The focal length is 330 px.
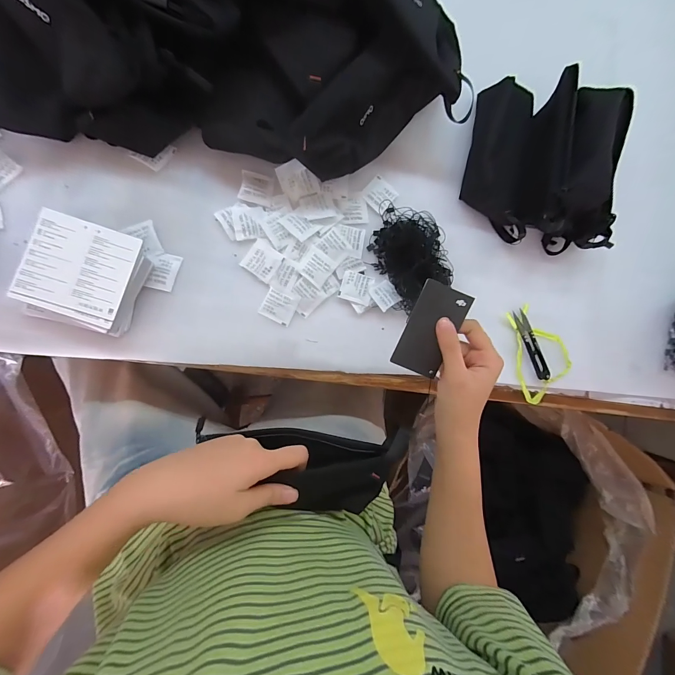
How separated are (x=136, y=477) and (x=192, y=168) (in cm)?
34.0

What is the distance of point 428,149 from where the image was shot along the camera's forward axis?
0.47m

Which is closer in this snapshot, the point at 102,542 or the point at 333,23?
the point at 102,542

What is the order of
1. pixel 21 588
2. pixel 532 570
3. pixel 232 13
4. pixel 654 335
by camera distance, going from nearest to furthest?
pixel 21 588
pixel 232 13
pixel 654 335
pixel 532 570

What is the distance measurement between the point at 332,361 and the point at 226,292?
153 mm

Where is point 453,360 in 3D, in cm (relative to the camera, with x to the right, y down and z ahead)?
(11.0, 2.2, 31.6)

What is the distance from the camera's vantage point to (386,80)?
1.208 feet

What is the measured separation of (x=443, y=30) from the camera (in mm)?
380

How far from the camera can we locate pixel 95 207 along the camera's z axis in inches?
15.18

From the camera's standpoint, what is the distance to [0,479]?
550 mm

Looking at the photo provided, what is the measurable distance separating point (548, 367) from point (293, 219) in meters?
0.40

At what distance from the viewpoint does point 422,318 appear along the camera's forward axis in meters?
0.33

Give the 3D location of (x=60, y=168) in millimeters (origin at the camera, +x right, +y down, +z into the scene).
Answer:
(-314, -191, 379)

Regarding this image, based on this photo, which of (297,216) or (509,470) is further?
(509,470)

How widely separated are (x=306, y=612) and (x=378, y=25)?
0.52 metres

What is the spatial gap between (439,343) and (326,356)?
0.15 m

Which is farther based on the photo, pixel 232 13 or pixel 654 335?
pixel 654 335

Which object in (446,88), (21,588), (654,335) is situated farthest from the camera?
(654,335)

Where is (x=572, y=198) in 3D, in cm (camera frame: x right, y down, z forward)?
(28.9, -17.2, 41.2)

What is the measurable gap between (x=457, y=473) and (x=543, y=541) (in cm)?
81.4

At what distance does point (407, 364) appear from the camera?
336 millimetres

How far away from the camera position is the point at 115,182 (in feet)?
1.27

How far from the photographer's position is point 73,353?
1.232 feet
